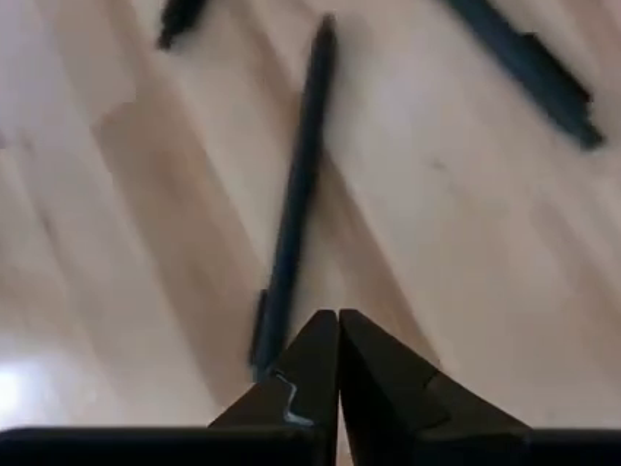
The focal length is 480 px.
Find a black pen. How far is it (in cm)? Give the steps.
Pixel: (557, 92)
Opposite edges: (509, 72), (540, 43)
Size in the image = sqrt((540 - 509)**2 + (72 - 43)**2) = 42 px
True size ~ 1.2 cm
Depth = focal length * true size / size in the image = 480 * 1.2 / 42 = 13.7 cm
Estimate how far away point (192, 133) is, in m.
0.191
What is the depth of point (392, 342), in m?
0.086
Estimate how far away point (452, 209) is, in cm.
16.2
